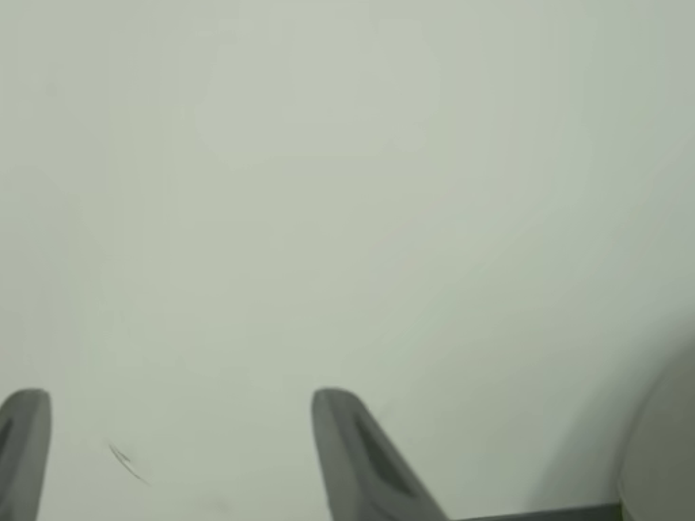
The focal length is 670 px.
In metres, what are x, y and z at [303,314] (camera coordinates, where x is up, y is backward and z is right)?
(-0.049, -0.600, -0.040)

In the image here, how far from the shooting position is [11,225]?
1.614 ft

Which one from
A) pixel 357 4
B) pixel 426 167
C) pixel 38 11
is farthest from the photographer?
pixel 426 167

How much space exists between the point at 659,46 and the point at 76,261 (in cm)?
50.0

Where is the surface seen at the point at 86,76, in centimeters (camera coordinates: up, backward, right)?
(13.9, -47.4, -19.3)

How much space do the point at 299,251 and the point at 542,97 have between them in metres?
0.229

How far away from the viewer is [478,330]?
66.0cm

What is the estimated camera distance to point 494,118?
0.582 metres

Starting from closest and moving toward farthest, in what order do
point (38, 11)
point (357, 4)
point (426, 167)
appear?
point (38, 11), point (357, 4), point (426, 167)

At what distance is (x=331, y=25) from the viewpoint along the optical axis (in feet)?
1.694

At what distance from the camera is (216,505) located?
2.145 ft

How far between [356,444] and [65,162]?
465 mm

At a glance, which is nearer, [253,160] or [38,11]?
[38,11]

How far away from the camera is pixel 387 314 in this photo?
2.052 feet

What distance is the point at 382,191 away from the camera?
0.578 metres

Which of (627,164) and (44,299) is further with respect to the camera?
(627,164)

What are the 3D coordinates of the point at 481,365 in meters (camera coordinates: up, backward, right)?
(-0.103, -0.677, 0.125)

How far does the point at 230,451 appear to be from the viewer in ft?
2.079

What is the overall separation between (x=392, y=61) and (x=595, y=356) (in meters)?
0.365

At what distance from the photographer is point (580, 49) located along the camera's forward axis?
0.580 metres

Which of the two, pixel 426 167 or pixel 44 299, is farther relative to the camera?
pixel 426 167

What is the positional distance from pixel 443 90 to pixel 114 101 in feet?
0.845

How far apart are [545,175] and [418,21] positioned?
0.176 m
